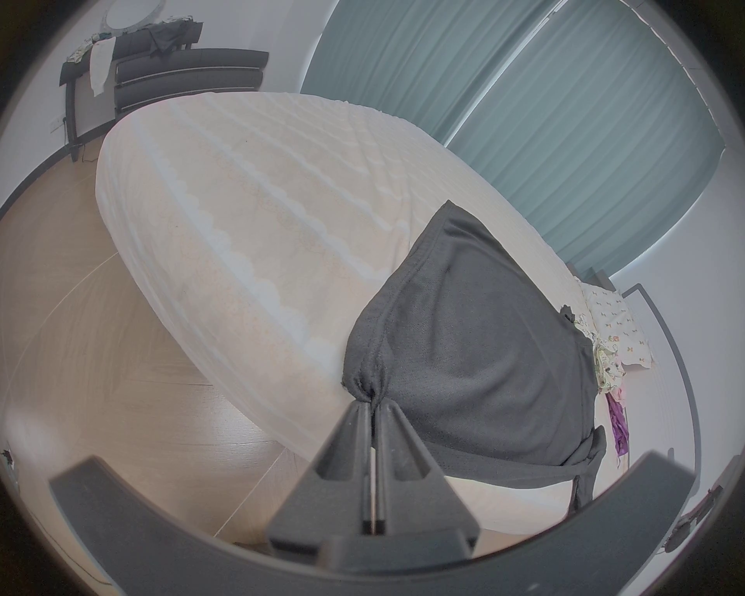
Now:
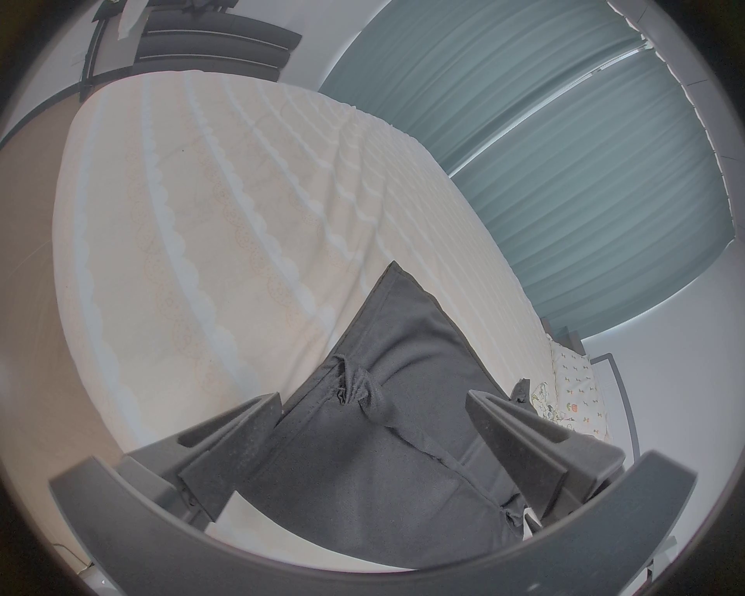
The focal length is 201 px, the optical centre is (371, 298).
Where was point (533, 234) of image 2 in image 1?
[537, 183]
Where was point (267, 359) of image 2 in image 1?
[372, 254]
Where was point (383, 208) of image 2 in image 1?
[406, 170]
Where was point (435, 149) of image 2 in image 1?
[424, 125]
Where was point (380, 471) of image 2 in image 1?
[476, 339]
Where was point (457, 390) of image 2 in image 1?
[509, 294]
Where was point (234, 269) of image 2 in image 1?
[327, 204]
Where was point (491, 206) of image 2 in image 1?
[491, 165]
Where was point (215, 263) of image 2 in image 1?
[312, 201]
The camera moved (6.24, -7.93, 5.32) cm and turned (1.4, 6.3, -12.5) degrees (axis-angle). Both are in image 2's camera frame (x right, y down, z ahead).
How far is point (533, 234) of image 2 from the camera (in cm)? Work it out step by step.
Same point in image 1: (537, 183)
Lens distortion: too large to triangulate
Depth ≈ 118.9 cm
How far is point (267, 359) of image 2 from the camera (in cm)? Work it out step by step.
Same point in image 1: (372, 254)
Lens distortion: too large to triangulate
Depth ≈ 13.0 cm
